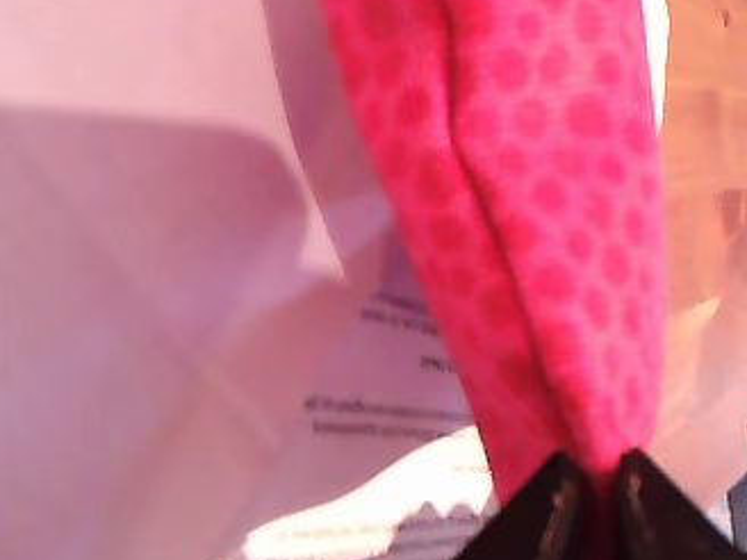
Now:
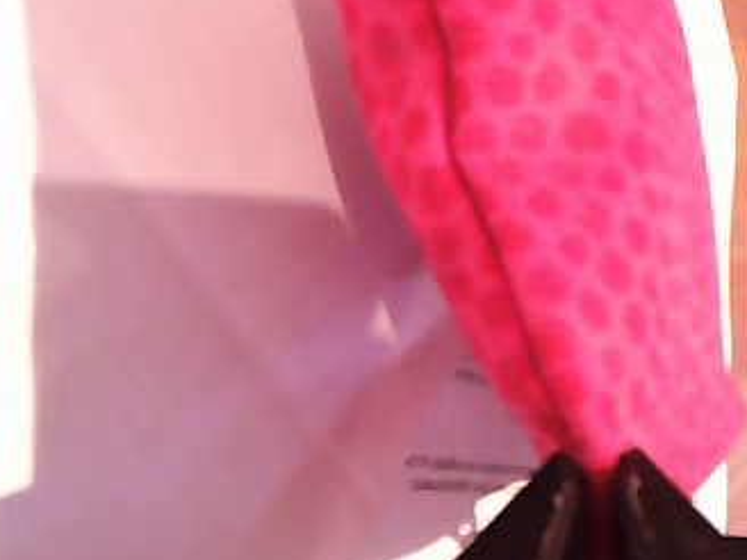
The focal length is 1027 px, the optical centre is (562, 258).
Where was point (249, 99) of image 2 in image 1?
out of view
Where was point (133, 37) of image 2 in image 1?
out of view
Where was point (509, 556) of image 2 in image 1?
on the gripper
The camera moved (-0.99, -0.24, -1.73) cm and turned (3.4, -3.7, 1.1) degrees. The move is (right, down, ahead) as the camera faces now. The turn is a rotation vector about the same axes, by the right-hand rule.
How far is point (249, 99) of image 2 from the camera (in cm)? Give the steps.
Match in image 1: out of view, so can't triangulate
Depth ≈ 18.9 cm
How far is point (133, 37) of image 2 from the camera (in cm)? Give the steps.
Match in image 1: out of view, so can't triangulate
Depth ≈ 16.8 cm
